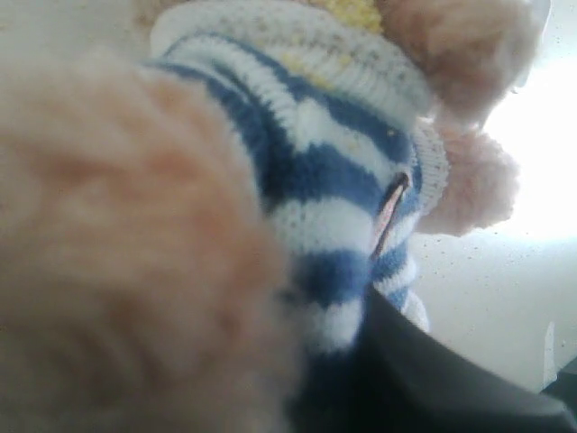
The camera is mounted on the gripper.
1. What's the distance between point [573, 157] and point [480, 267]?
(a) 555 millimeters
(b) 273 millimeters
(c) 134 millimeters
(b) 273 millimeters
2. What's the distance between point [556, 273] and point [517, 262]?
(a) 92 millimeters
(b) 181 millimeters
(a) 92 millimeters
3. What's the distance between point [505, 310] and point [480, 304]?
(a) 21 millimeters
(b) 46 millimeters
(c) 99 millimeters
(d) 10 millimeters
(b) 46 millimeters
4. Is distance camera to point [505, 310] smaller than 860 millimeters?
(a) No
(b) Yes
(b) Yes
